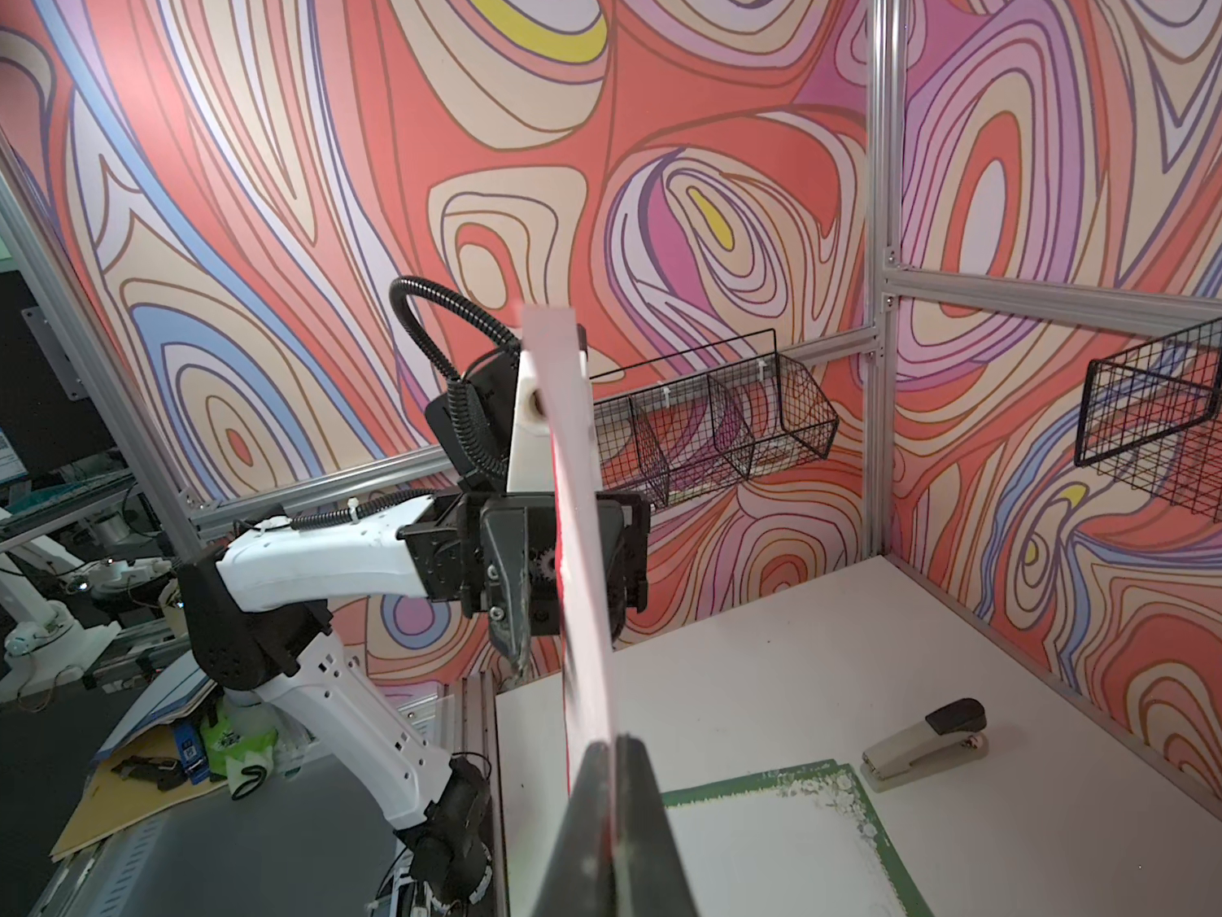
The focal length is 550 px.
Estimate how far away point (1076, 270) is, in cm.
58.6
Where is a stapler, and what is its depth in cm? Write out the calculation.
Position in the image: (942, 742)
Opposite edges: (861, 767), (986, 722)
Span in the image = sqrt((986 - 861)^2 + (767 - 722)^2) = 133 px
Actual span: about 15.3 cm
Distance from the camera = focal length * actual span / span in the image = 550 * 15.3 / 133 = 63.3 cm
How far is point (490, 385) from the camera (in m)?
0.344
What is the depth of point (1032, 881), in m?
0.532
